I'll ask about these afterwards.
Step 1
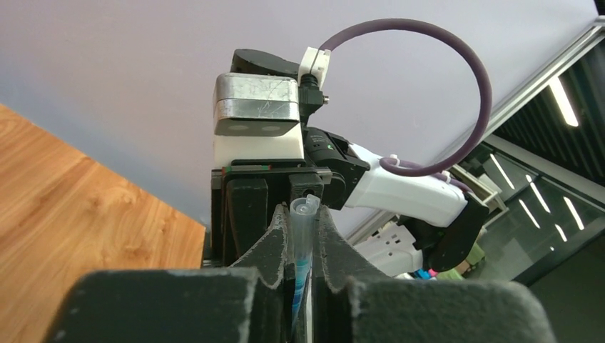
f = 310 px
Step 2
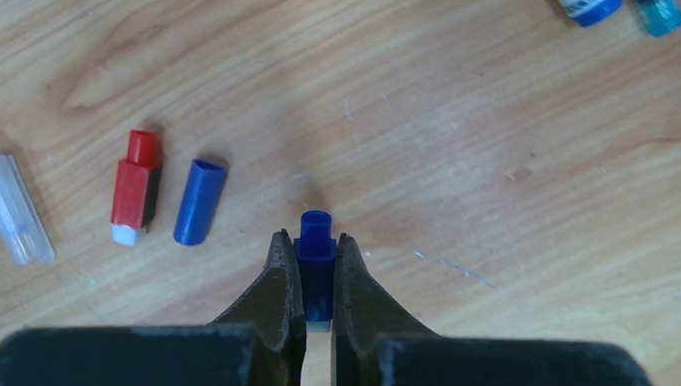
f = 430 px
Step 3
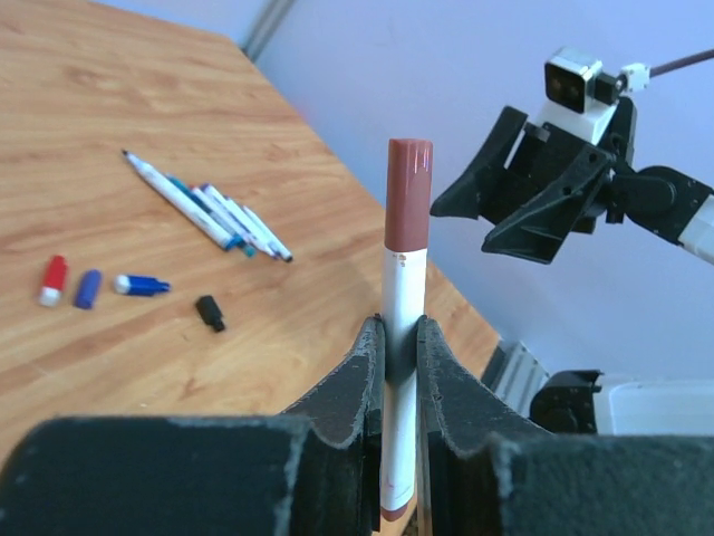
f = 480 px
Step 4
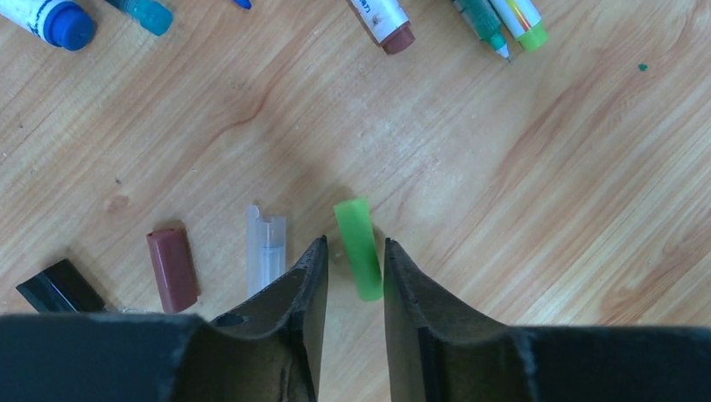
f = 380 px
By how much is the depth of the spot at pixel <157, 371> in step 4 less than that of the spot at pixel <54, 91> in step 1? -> 20.1in
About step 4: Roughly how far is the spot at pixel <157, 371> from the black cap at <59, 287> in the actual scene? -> 5.3in
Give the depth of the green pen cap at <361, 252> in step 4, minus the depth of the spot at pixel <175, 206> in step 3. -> -13.7in
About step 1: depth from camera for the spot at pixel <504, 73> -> 26.8in
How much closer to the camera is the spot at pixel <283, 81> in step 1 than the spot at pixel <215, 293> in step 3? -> 11.9in
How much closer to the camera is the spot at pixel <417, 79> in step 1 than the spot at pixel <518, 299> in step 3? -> 5.9in
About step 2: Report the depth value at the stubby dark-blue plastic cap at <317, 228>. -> 4.9in
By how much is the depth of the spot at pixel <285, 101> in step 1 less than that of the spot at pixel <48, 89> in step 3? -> 13.4in
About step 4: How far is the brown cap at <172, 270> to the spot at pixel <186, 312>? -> 0.9in
